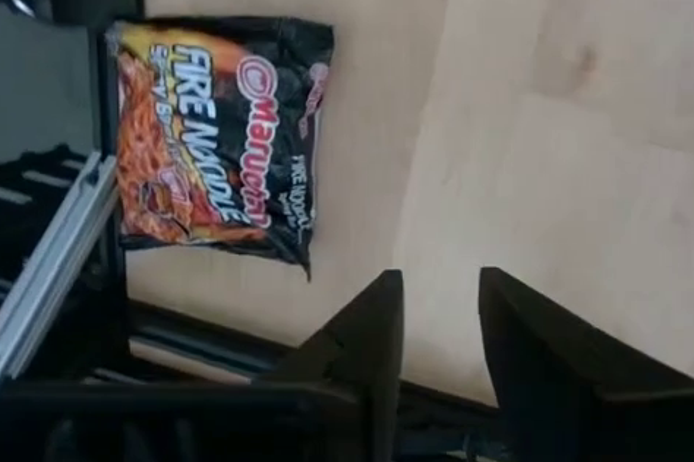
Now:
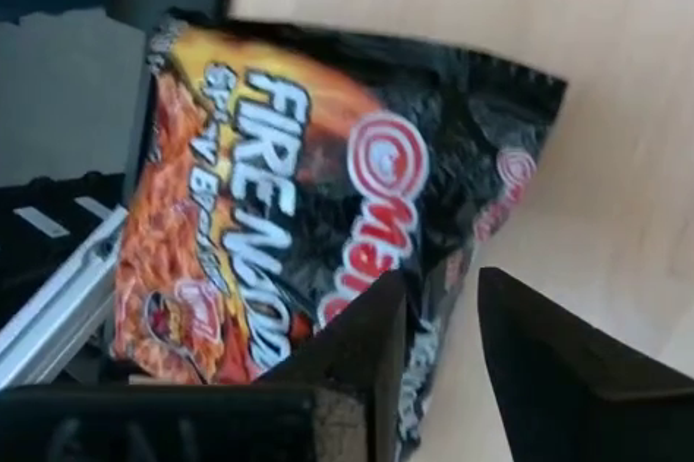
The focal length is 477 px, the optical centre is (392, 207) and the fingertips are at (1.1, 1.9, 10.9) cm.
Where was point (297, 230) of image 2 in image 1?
[220, 124]
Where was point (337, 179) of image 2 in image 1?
[234, 93]
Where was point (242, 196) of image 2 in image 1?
[186, 112]
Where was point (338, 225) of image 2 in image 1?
[241, 118]
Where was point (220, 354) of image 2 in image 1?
[191, 210]
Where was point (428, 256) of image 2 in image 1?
[289, 123]
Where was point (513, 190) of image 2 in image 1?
[319, 83]
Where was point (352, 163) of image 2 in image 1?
[240, 84]
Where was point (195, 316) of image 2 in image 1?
[172, 191]
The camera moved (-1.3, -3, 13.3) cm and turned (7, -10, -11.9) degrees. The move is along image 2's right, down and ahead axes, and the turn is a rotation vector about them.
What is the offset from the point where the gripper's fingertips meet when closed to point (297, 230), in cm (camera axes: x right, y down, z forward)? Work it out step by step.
In image 1: (220, 124)
Lens distortion: small
With the camera's turn undone = (220, 124) rotated by (-7, 10, 11.9) degrees = (324, 162)
Parallax in y = 162 − 230 = -68 px
Pixels from centre = 162 − 207 = -45 px
Depth = (focal length × move down − pixels from centre × move ahead) ÷ parallax = (477 × (-3) − (-45) × 13.3) ÷ (-68) = (-1431 − (-598.5)) ÷ (-68) = -832.5 ÷ (-68) = 12.2 cm
Right of the camera = (x − centre x) × depth ÷ focal length = (297 − 392) × 12.2 ÷ 477 = -2.4 cm
Down from the camera = (y − centre y) × depth ÷ focal length = (230 − 207) × 12.2 ÷ 477 = 0.6 cm
Offset = (right, down, depth) − fingertips = (-2.4, 0.6, 12.2) − (1.1, 1.9, 10.9) = (-3.5, -1.3, 1.3) cm
Would closing now pinch that exact spot? no
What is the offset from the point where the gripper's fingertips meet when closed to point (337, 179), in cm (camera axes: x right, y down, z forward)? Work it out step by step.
In image 1: (234, 93)
Lens distortion: small
With the camera's turn undone = (234, 93) rotated by (-7, 10, 11.9) degrees = (343, 136)
Parallax in y = 136 − 179 = -43 px
Pixels from centre = 136 − 207 = -71 px
Depth = (focal length × move down − pixels from centre × move ahead) ÷ parallax = (477 × (-3) − (-71) × 13.3) ÷ (-43) = (-1431 − (-944.3)) ÷ (-43) = -486.7 ÷ (-43) = 11.3 cm
Right of the camera = (x − centre x) × depth ÷ focal length = (337 − 392) × 11.3 ÷ 477 = -1.3 cm
Down from the camera = (y − centre y) × depth ÷ focal length = (179 − 207) × 11.3 ÷ 477 = -0.7 cm
Offset = (right, down, depth) − fingertips = (-1.3, -0.7, 11.3) − (1.1, 1.9, 10.9) = (-2.4, -2.6, 0.4) cm
Would closing now pinch that exact spot? no
